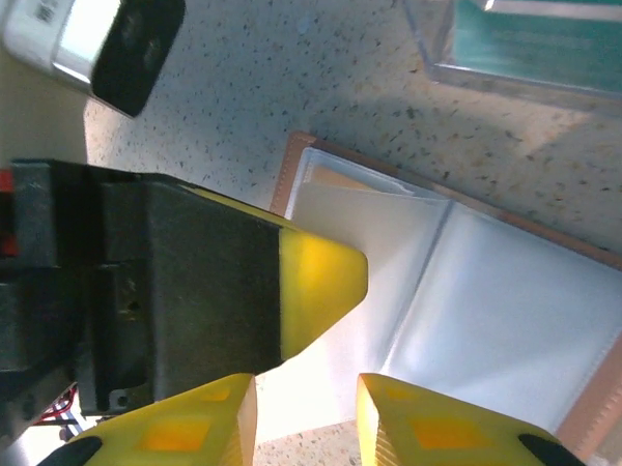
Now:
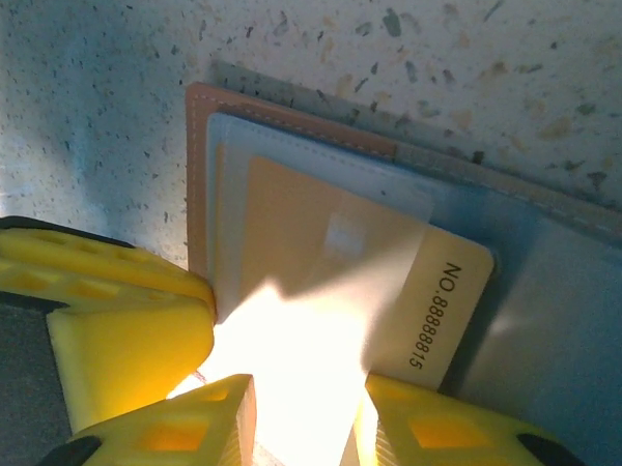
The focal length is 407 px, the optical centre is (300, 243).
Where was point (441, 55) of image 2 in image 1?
[431, 128]
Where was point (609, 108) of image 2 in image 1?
[497, 154]
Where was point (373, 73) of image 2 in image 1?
[400, 133]
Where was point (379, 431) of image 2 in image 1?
on the gripper
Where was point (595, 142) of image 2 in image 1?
[493, 168]
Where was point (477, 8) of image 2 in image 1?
[447, 111]
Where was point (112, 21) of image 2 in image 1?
[242, 92]
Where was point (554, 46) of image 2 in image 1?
[477, 129]
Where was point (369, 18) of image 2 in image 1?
[400, 109]
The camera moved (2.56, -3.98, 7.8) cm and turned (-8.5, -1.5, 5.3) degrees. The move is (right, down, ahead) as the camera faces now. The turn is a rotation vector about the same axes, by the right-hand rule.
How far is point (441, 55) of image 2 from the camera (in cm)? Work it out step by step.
In image 1: (431, 128)
Lens distortion: small
With the camera's turn undone = (431, 128) rotated by (8.5, 1.5, -5.3) degrees = (436, 45)
Shift in y = 45 - 55 = -10 px
Pixels from centre = 45 - 243 = -198 px
Depth = (focal length * move down - pixels from centre * move ahead) / shift = (407 * (-3.98) - (-198) * 7.8) / (-10) = (-1619.86 - (-1544.4)) / (-10) = -75.46 / (-10) = 7.5 cm
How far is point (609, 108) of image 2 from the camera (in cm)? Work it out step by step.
In image 1: (497, 154)
Lens distortion: small
With the camera's turn undone = (497, 154) rotated by (8.5, 1.5, -5.3) degrees = (508, 67)
Shift in x = 508 - 609 = -101 px
Pixels from centre = 508 - 300 = 208 px
Depth = (focal length * move right - pixels from centre * move ahead) / shift = (407 * 2.56 - 208 * 7.8) / (-101) = (1041.92 - 1622.4) / (-101) = -580.48 / (-101) = 5.7 cm
